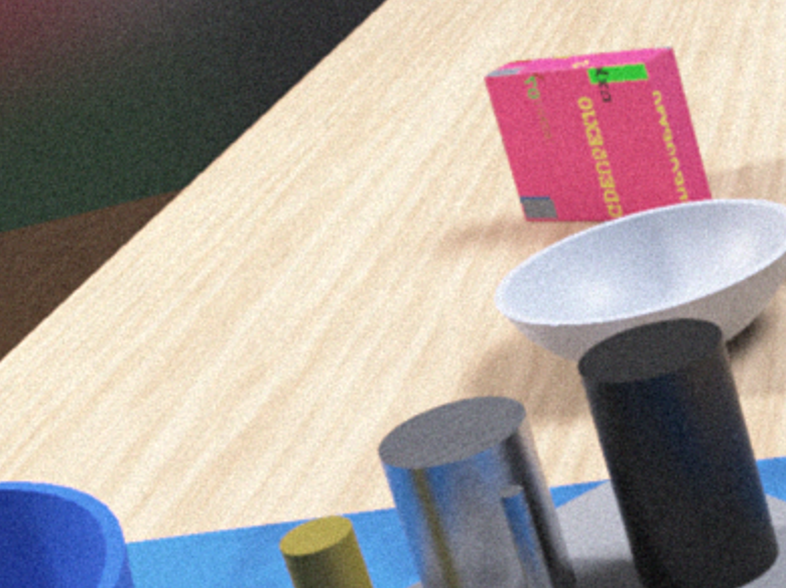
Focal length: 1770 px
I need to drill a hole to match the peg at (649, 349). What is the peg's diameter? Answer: 3.2 cm
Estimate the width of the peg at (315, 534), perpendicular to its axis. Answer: 1.7 cm
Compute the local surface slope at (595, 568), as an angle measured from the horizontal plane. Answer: 0°
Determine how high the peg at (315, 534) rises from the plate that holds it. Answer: 4.0 cm
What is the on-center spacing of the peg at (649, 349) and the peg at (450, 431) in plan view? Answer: 4.8 cm
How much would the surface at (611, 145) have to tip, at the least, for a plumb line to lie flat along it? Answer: 0°
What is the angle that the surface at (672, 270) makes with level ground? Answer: 44°
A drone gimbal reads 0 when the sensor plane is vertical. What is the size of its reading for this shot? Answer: 17°
